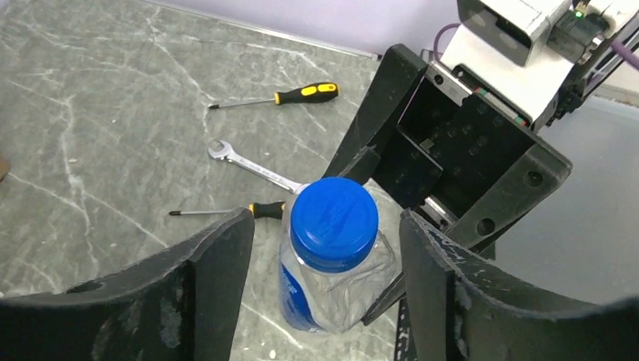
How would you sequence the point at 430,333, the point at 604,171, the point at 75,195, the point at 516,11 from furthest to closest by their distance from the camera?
the point at 604,171, the point at 75,195, the point at 516,11, the point at 430,333

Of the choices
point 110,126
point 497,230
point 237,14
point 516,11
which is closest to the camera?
point 516,11

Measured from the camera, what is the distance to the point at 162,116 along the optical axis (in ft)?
1.908

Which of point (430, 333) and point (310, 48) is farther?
point (310, 48)

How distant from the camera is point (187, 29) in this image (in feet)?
2.257

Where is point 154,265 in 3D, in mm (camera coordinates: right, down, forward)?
(-38, 20, 94)

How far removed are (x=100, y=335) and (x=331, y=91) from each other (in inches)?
23.06

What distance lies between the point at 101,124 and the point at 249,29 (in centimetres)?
30.3

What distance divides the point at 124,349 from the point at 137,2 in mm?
793

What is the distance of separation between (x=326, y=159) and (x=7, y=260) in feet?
1.296

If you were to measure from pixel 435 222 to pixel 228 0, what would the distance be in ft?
2.153

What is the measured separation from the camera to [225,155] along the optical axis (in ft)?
1.819

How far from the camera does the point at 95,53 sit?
63.2 centimetres

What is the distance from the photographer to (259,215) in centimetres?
50.4

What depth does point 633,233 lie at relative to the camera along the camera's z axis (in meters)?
0.576

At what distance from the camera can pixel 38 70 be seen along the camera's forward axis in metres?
0.598

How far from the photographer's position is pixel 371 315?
20.9 centimetres

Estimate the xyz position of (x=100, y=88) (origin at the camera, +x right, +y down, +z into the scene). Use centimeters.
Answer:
(-32.5, -13.7, 59.6)

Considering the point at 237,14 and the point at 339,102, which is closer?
the point at 339,102

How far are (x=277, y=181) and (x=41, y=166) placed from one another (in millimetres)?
299

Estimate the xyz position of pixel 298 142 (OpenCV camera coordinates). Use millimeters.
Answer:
(-31, -57, 588)

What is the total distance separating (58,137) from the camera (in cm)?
54.3

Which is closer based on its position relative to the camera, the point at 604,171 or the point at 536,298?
the point at 536,298
